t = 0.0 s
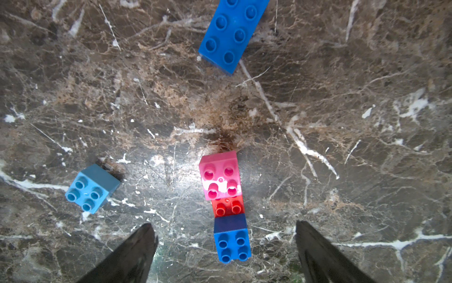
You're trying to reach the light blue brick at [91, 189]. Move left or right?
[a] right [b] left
[b]
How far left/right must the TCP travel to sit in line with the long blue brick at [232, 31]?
Right 0.004 metres
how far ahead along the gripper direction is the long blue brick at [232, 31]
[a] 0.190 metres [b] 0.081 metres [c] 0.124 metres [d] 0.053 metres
[b]
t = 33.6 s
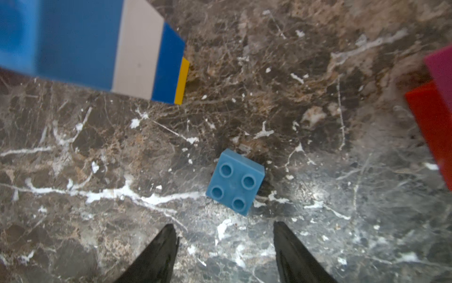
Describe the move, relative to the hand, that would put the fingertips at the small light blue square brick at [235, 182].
Right 0.006 metres; up 0.016 metres; forward 0.022 metres
